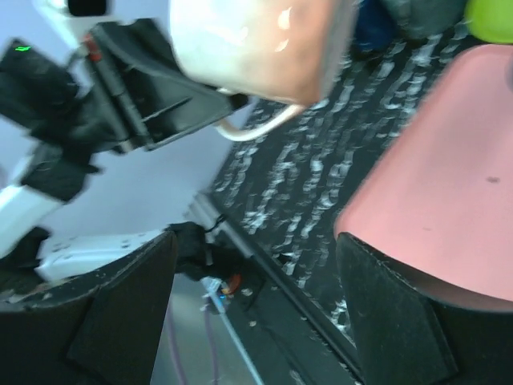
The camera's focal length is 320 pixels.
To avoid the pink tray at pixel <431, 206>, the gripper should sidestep left.
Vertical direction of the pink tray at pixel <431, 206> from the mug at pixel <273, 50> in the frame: down
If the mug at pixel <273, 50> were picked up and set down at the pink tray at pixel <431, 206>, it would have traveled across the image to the right.
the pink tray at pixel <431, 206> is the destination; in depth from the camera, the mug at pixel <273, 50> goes farther
